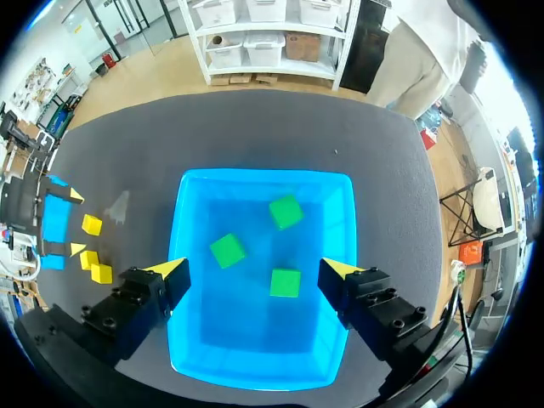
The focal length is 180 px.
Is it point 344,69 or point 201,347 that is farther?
point 344,69

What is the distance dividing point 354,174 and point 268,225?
0.471 feet

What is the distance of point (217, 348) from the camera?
6.87 inches

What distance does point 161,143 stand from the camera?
27.6cm

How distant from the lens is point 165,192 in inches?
9.67

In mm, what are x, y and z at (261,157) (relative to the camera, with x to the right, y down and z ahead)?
(0, -58, 250)

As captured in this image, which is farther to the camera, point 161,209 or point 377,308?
point 161,209

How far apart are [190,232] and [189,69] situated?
6.704 feet

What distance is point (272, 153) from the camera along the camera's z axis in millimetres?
251

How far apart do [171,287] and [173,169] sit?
0.722ft

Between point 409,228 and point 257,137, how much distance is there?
279mm

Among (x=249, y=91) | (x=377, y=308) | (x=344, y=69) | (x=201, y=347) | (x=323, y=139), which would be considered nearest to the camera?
(x=377, y=308)

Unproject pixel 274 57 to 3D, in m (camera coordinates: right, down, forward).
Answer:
(0.093, -1.038, 1.018)

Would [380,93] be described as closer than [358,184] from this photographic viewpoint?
No

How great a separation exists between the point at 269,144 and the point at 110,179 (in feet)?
1.05

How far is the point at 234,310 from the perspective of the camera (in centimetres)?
19.2

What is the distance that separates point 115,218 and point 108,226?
0.03 m

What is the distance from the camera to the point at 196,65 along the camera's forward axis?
147.2cm

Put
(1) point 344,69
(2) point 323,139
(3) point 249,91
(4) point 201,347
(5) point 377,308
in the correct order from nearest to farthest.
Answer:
(5) point 377,308 < (4) point 201,347 < (2) point 323,139 < (3) point 249,91 < (1) point 344,69

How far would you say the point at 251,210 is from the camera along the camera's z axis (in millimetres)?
226

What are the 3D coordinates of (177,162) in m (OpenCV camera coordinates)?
(-0.133, -0.057, 0.259)

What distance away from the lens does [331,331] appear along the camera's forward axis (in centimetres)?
14.0

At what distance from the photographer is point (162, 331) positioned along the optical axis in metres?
0.18
